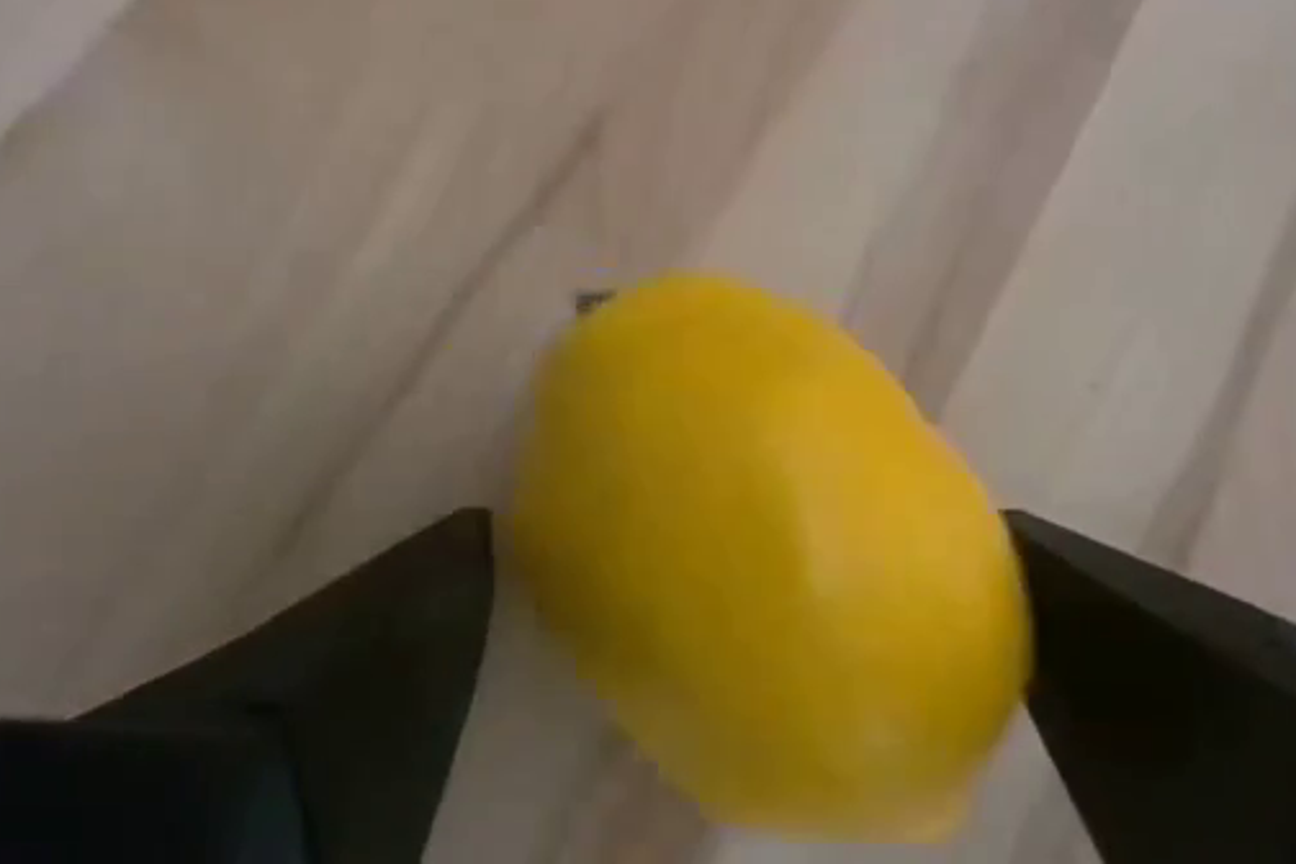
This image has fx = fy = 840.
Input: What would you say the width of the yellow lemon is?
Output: ~4.6cm.
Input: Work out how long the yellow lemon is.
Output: ~6.6cm.
